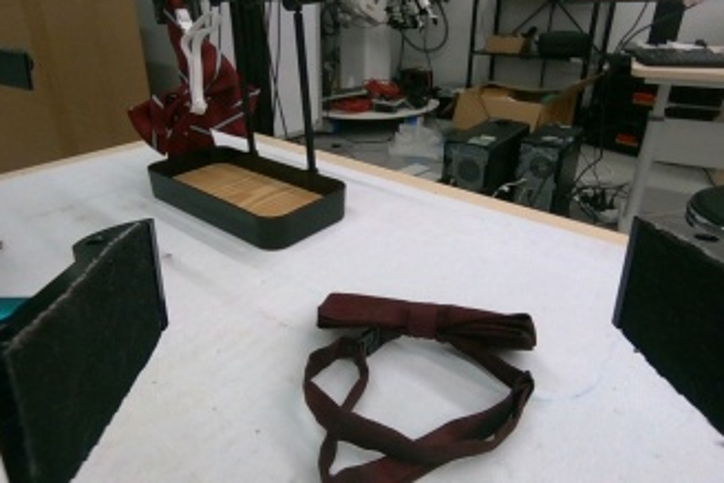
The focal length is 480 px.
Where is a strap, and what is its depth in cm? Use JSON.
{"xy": [480, 331], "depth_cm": 24.9}
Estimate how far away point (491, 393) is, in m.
0.25
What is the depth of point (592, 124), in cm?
259.1
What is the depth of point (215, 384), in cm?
25.5
